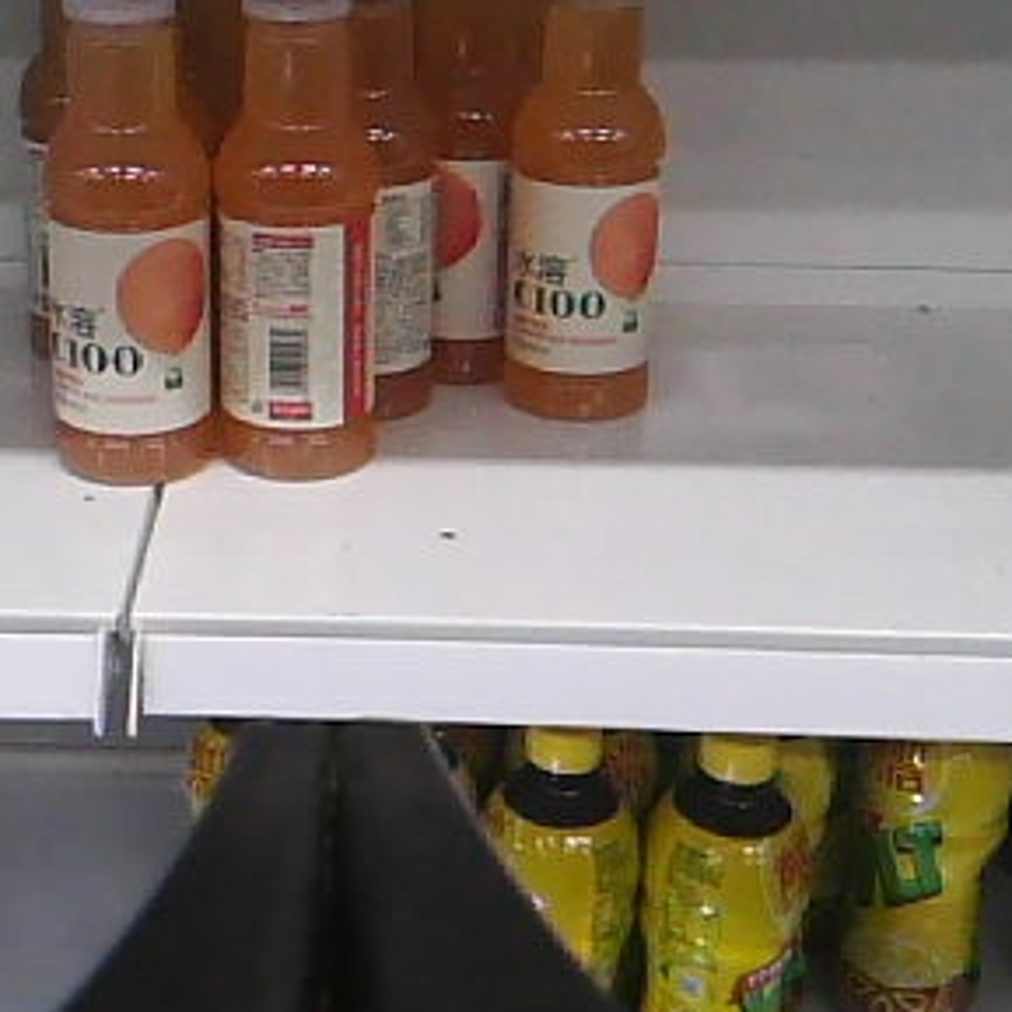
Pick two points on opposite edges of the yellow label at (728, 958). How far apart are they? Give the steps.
Actual span ≈ 5.5 cm
Edge pixels: (647, 949), (786, 965)
Apparent span = √((786 - 647)² + (965 - 949)²) = 140 px
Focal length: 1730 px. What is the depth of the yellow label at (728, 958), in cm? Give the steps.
Distance = focal length × actual span / apparent span = 1730 × 5.5 / 140 = 68.0 cm
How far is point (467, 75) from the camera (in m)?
0.739
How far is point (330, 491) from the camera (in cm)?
68.1
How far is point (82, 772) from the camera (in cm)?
100.6
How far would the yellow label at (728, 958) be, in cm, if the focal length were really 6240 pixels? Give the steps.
Distance = focal length × actual span / apparent span = 6240 × 5.5 / 140 = 245.1 cm
